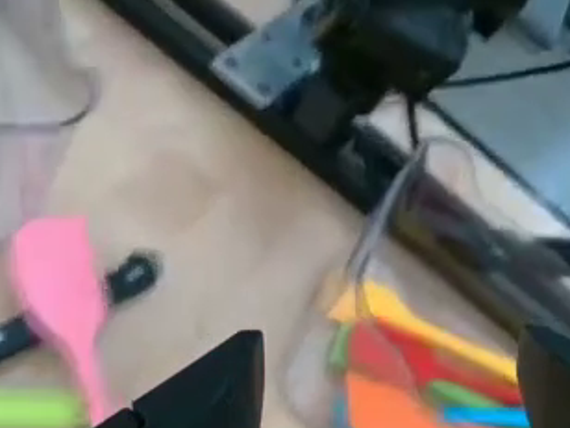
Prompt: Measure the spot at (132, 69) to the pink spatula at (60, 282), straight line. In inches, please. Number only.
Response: 7.6

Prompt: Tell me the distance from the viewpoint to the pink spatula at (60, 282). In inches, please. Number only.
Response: 11.4

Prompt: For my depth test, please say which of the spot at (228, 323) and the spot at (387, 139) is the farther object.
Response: spot at (387, 139)

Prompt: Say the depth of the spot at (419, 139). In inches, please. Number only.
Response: 19.4

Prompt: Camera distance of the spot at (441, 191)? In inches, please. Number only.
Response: 18.1

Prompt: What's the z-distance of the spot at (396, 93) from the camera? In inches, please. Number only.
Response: 15.5

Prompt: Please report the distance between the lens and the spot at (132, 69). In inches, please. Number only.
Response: 17.0

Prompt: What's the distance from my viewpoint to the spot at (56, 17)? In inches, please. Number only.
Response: 16.7

